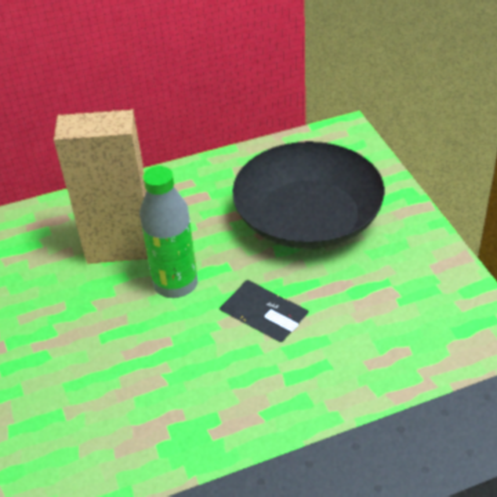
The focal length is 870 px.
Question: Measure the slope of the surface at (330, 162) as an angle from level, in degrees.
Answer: 51°

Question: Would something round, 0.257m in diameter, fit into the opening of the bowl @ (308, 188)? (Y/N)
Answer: N

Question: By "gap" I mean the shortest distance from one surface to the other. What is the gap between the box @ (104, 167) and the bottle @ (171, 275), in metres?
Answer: 0.021m

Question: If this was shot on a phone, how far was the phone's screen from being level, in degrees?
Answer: 45°

